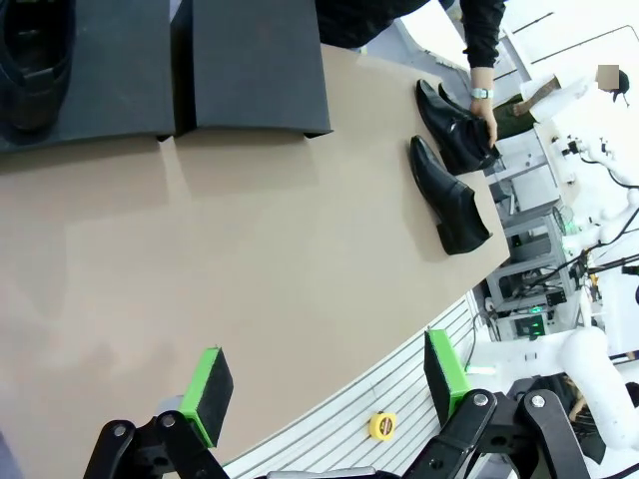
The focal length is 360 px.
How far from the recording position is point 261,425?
0.398m

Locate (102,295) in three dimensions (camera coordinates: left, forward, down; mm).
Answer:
(225, 323, 52)

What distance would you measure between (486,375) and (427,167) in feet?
1.924

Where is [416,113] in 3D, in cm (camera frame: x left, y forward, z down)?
(-23.4, 83.7, -32.5)

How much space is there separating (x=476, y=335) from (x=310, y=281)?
2.403 feet

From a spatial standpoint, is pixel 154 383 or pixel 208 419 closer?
pixel 208 419

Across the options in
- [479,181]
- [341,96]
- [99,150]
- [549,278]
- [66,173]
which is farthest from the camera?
[549,278]

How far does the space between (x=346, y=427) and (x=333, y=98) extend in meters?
0.628

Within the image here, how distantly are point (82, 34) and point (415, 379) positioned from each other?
88.4 cm

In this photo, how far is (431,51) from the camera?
110.1cm

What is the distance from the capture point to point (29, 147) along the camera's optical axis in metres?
0.246

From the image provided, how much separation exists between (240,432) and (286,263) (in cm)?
22.5

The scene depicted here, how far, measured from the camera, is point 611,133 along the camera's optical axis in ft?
8.609

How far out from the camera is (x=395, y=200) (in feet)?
2.237

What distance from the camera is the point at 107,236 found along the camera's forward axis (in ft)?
1.118

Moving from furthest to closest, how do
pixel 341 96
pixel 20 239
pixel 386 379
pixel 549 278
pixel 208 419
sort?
pixel 549 278 > pixel 386 379 > pixel 341 96 > pixel 20 239 > pixel 208 419

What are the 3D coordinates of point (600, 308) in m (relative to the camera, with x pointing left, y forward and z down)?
(-2.608, 2.665, 0.596)

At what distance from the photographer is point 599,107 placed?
2.646 meters

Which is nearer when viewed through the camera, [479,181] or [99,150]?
[99,150]

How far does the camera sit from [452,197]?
70.5 centimetres

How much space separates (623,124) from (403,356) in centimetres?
355.1

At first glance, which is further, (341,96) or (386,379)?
(386,379)

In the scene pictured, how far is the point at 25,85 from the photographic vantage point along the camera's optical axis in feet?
0.618
